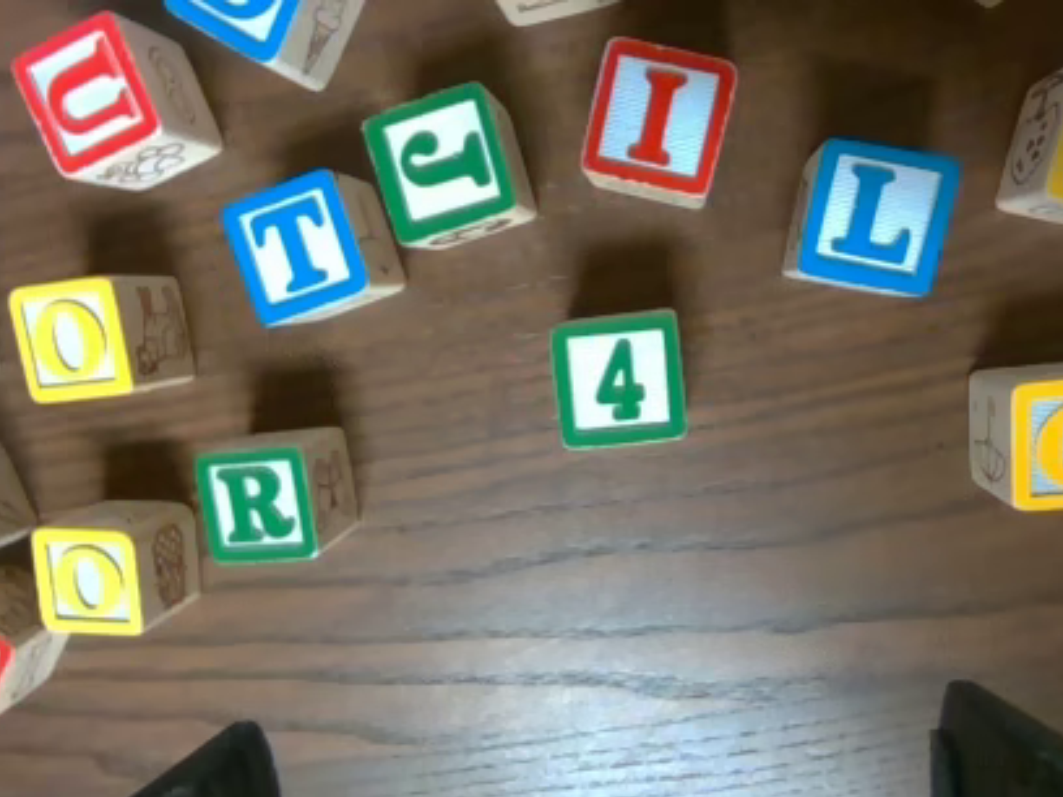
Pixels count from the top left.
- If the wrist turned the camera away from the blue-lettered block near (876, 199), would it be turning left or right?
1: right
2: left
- 2: left
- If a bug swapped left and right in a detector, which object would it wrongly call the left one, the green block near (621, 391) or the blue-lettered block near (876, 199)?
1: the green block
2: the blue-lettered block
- 2: the blue-lettered block
